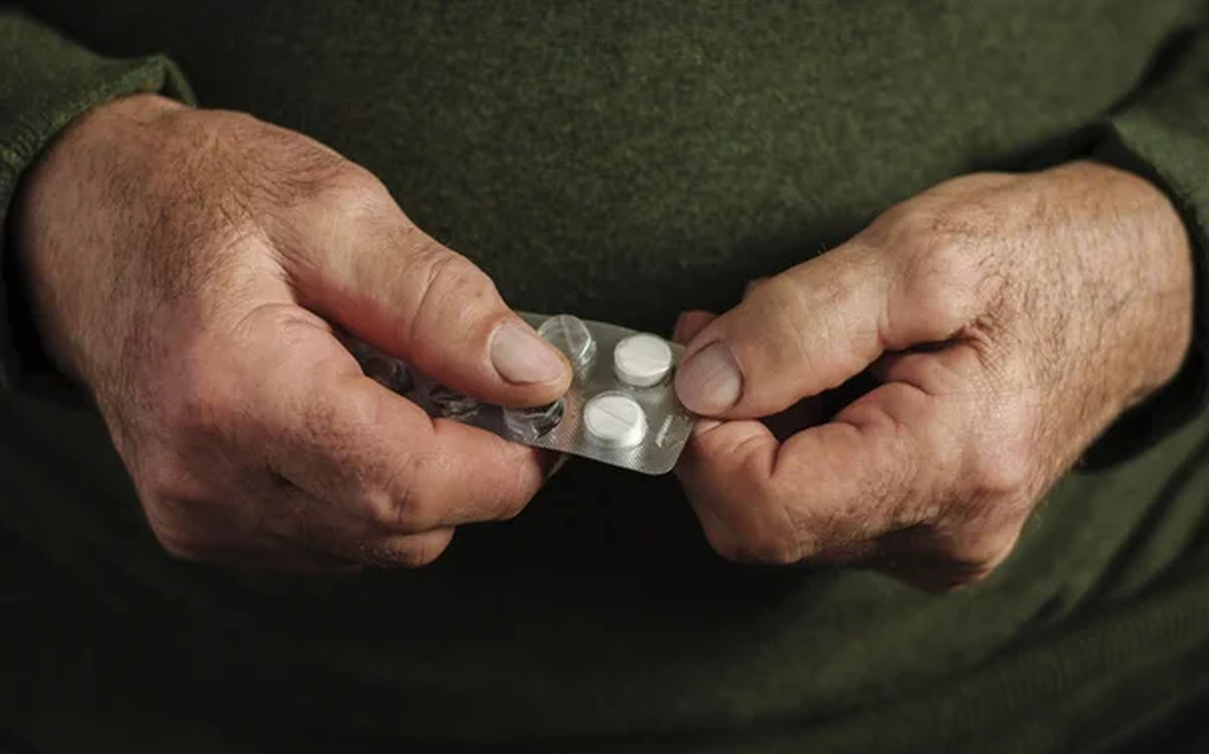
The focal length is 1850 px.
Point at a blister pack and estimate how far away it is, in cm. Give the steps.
Pixel: (591, 406)
Opposite edges: (361, 365), (688, 410)
Span in pixels = √((688 - 361)² + (410 - 365)²) = 330 px
Physical span ≈ 7.3 cm
Distance from the camera = focal length × physical span / span in pixels = 1850 × 7.3 / 330 = 40.9 cm
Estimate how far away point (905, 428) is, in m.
0.404
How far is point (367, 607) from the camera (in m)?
0.485
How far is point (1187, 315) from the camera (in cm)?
46.2
